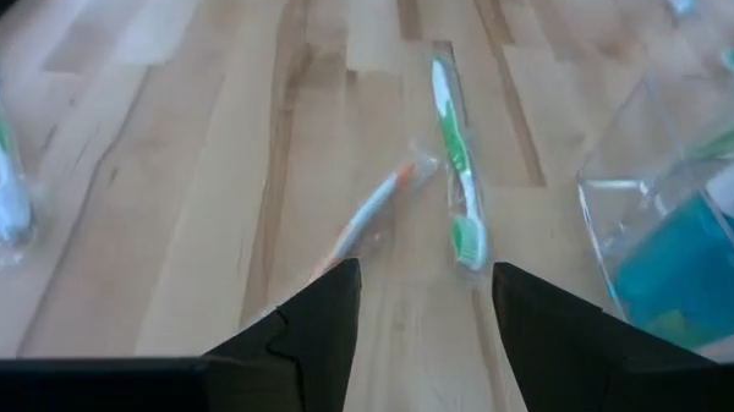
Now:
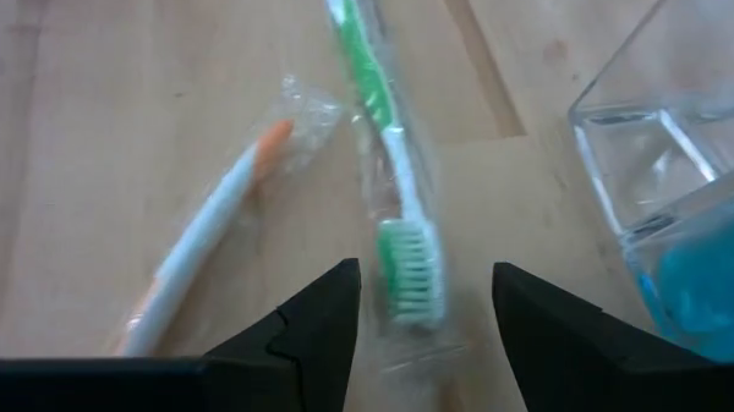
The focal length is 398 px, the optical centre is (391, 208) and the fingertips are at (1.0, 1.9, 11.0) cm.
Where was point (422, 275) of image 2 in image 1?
[474, 243]
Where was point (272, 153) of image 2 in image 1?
[403, 179]
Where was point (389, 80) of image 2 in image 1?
[467, 149]
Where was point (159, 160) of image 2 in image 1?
[348, 176]
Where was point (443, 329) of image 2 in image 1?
[480, 270]
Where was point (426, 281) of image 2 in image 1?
[475, 246]
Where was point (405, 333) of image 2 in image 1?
[460, 267]
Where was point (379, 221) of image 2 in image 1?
[454, 216]
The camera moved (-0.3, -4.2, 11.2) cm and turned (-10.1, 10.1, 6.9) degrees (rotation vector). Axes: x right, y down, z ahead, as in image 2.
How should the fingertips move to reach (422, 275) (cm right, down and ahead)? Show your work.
In image 1: (474, 243)
Lens distortion: small
With the camera's turn undone = (474, 243) rotated by (10.1, -10.1, -6.9) degrees = (402, 167)
Parallax in y = 167 - 275 = -108 px
Pixels from centre = 167 - 208 = -41 px
Depth = (focal length * move down - pixels from centre * move ahead) / parallax = (398 * (-4.2) - (-41) * 11.2) / (-108) = (-1671.6 - (-459.2)) / (-108) = -1212.4 / (-108) = 11.2 cm
Right of the camera = (x - centre x) * depth / focal length = (422 - 391) * 11.2 / 398 = 0.9 cm
Down from the camera = (y - centre y) * depth / focal length = (275 - 208) * 11.2 / 398 = 1.9 cm
From the fingertips = (right, down, depth) - fingertips = (0.9, 1.9, 11.2) - (1.0, 1.9, 11.0) = (-0.1, 0.0, 0.2) cm
Between the fingers? yes
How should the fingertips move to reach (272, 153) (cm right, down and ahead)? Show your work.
In image 1: (403, 179)
Lens distortion: small
With the camera's turn undone = (403, 179) rotated by (10.1, -10.1, -6.9) degrees = (324, 109)
Parallax in x = 324 - 272 = 52 px
Pixels from centre = 324 - 391 = -67 px
Depth = (focal length * move right - pixels from centre * move ahead) / parallax = (398 * (-0.3) - (-67) * 11.2) / 52 = (-119.4 - (-750.4)) / 52 = 631 / 52 = 12.1 cm
Right of the camera = (x - centre x) * depth / focal length = (272 - 391) * 12.1 / 398 = -3.6 cm
Down from the camera = (y - centre y) * depth / focal length = (153 - 208) * 12.1 / 398 = -1.7 cm
From the fingertips = (right, down, depth) - fingertips = (-3.6, -1.7, 12.1) - (1.0, 1.9, 11.0) = (-4.6, -3.6, 1.1) cm
Between the fingers? no
